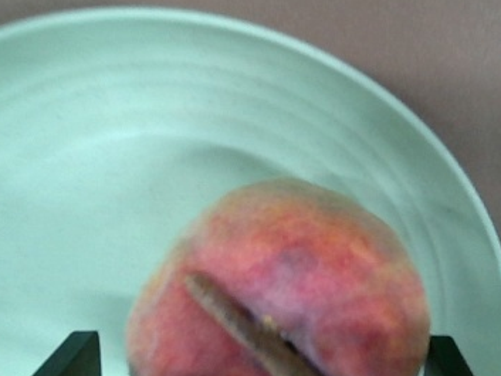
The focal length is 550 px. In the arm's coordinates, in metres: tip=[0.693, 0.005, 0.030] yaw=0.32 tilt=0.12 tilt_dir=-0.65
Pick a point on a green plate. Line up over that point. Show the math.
Green plate: pixel (16, 175)
Spot straight below the gripper: (266, 346)
Error right in the image ≈ -0.077 m
Error up in the image ≈ 0.049 m
Image right, in the arm's axes = (cos(yaw), sin(yaw)) = (cos(0.32), sin(0.32)) = (0.949, 0.315)
Image up, in the arm's axes = (-sin(yaw), cos(yaw)) = (-0.315, 0.949)
Move = error right × image right + error up × image up = -0.077 × (0.949, 0.315) + 0.049 × (-0.315, 0.949) = (-0.089, 0.022) m
Target = tip + move = (0.693, 0.005) + (-0.089, 0.022) = (0.604, 0.027) m
Length of the move = √((-0.089)² + 0.022²) = 0.092 m
Lined up to begin with (within 0.02 m)? 0.092 ≥ 0.02, so no
